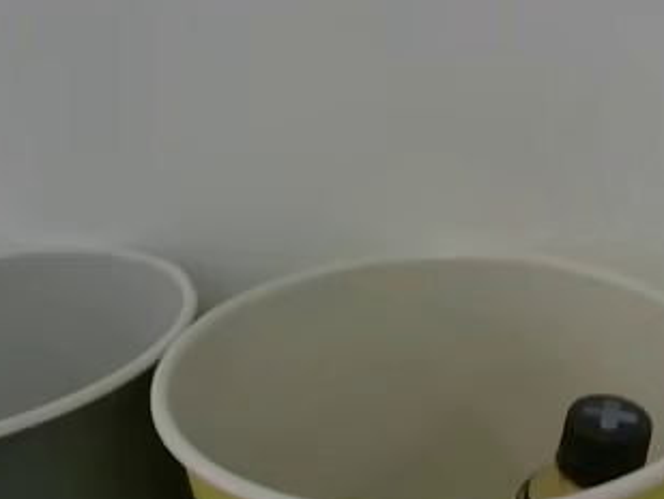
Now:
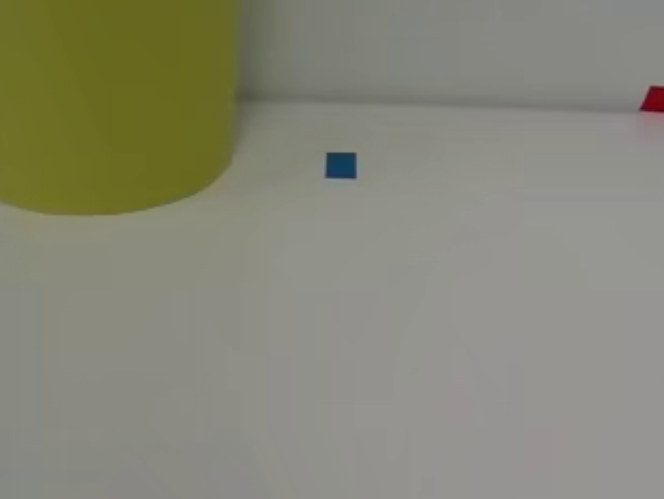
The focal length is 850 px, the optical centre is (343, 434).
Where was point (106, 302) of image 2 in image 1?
out of view
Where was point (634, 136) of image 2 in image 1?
out of view
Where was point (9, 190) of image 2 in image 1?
out of view
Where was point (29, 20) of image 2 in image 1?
out of view
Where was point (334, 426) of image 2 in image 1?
out of view
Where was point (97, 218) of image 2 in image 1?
out of view
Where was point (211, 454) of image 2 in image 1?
out of view
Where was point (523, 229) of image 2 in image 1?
out of view
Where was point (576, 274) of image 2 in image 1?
out of view
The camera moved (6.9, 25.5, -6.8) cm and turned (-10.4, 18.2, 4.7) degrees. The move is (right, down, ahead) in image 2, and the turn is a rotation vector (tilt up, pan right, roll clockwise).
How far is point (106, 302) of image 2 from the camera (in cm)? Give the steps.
Same point in image 1: out of view, so can't triangulate
Depth ≈ 39.9 cm
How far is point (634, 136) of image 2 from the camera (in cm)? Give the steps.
Same point in image 1: out of view, so can't triangulate
Depth ≈ 58.9 cm
